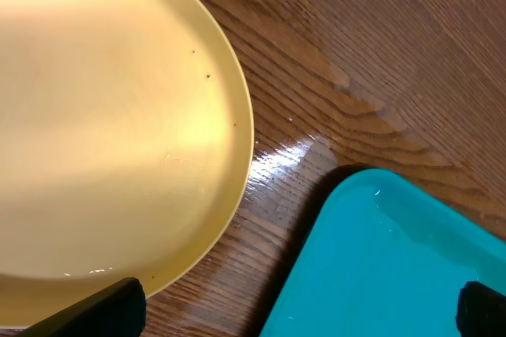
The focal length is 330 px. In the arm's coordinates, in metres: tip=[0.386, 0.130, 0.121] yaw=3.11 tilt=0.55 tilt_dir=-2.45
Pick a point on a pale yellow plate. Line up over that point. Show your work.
Pale yellow plate: at (90, 140)
Spot straight below the gripper: (226, 222)
Offset right in the picture ~ -0.069 m
Offset up in the picture ~ 0.047 m
Picture right, in the arm's axes = (cos(yaw), sin(yaw)) = (cos(3.11), sin(3.11)) = (-1.000, 0.032)
Picture up, in the arm's axes = (-sin(yaw), cos(yaw)) = (-0.032, -1.000)
Move = offset right * picture right + offset up * picture up = -0.069 * (-1.000, 0.032) + 0.047 * (-0.032, -1.000) = (0.067, -0.049) m
Goal = tip + move = (0.386, 0.130) + (0.067, -0.049) = (0.453, 0.081) m
Distance to move = sqrt(0.067**2 + (-0.049)**2) = 0.083 m
Lined up to begin with (within 0.02 m)? 0.083 >= 0.02, so no
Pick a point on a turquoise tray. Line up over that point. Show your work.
Turquoise tray: at (410, 280)
Spot straight below the gripper: (226, 222)
Offset right in the picture ~ 0.165 m
Offset up in the picture ~ -0.073 m
Picture right, in the arm's axes = (cos(yaw), sin(yaw)) = (cos(3.11), sin(3.11)) = (-1.000, 0.032)
Picture up, in the arm's axes = (-sin(yaw), cos(yaw)) = (-0.032, -1.000)
Move = offset right * picture right + offset up * picture up = 0.165 * (-1.000, 0.032) + (-0.073) * (-0.032, -1.000) = (-0.163, 0.078) m
Goal = tip + move = (0.386, 0.130) + (-0.163, 0.078) = (0.223, 0.208) m
Distance to move = sqrt((-0.163)**2 + 0.078**2) = 0.181 m
Lined up to begin with (within 0.02 m)? 0.181 >= 0.02, so no
